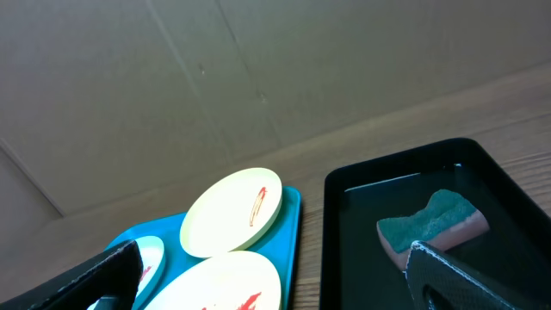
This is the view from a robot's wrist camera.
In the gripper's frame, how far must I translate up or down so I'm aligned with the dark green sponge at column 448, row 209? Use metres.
Down: 0.093 metres.
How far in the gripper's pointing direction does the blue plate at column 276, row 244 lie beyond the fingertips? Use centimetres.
21.9 centimetres.
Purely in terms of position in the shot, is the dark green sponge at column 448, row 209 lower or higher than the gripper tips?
Higher.
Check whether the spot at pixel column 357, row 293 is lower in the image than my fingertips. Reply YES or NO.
YES.
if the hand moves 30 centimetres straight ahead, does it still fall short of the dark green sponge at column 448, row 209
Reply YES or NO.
NO.
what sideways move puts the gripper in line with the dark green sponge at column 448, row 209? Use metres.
Right: 0.173 metres.
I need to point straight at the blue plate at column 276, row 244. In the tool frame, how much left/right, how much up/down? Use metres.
Right: 0.003 metres, down: 0.197 metres.
